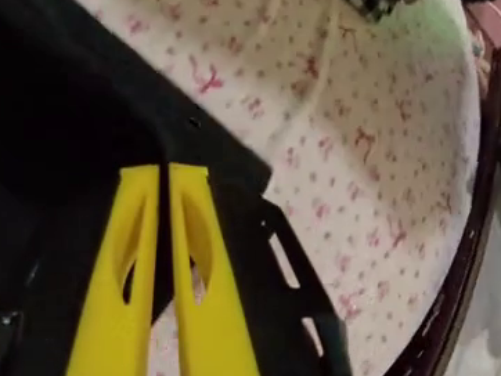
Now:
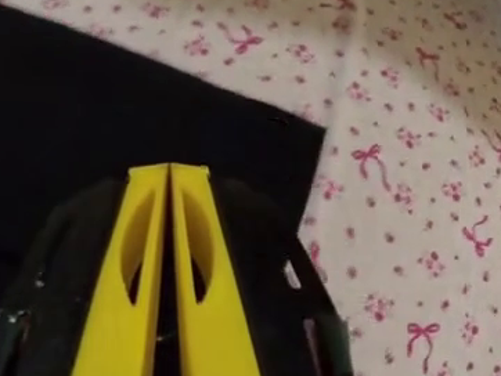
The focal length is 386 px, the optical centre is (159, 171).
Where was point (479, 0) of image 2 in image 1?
[432, 94]
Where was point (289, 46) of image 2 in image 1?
[246, 97]
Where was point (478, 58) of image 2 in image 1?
[408, 150]
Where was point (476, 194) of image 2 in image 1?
[361, 269]
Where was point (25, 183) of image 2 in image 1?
out of view
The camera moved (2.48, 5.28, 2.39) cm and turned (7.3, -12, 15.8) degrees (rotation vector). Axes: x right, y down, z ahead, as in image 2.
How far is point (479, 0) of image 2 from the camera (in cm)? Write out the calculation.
Match in image 1: (432, 94)
Lens distortion: too large to triangulate
Estimated depth ≈ 37.6 cm
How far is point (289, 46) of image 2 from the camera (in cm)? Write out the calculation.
Match in image 1: (246, 97)
Lens distortion: too large to triangulate
Estimated depth ≈ 31.4 cm
